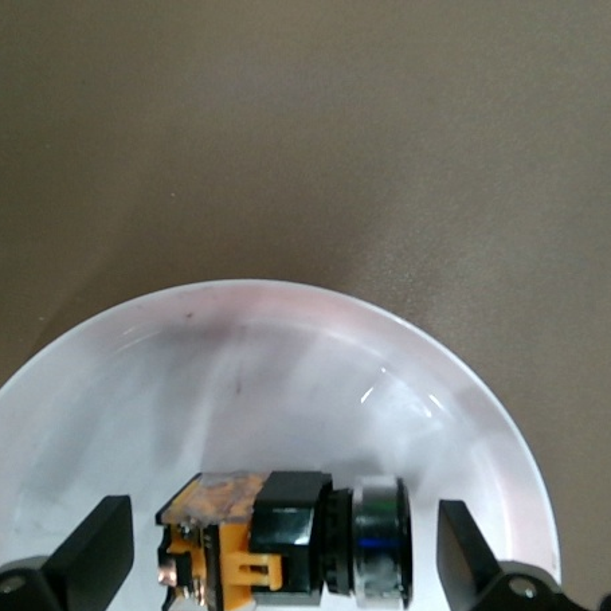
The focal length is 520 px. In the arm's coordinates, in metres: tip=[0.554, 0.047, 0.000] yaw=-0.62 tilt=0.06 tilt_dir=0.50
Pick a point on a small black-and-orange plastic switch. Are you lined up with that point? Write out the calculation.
Small black-and-orange plastic switch: pixel (282, 545)
Where the gripper would land: (290, 513)
Gap right in the picture ≈ -0.001 m
Gap up in the picture ≈ 0.005 m, after correcting for the viewing angle (in raw pixels, the point is below the landing spot)
Picture right, in the arm's axes = (cos(yaw), sin(yaw)) = (cos(-0.62), sin(-0.62)) = (0.814, -0.581)
Picture up, in the arm's axes = (-sin(yaw), cos(yaw)) = (0.581, 0.814)
Move = gap right × picture right + gap up × picture up = -0.001 × (0.814, -0.581) + 0.005 × (0.581, 0.814) = (0.002, 0.005) m
Goal = tip + move = (0.554, 0.047) + (0.002, 0.005) = (0.556, 0.052) m
Distance to move = √(0.002² + 0.005²) = 0.005 m
Lined up (within 0.02 m)? 0.005 < 0.02, so yes
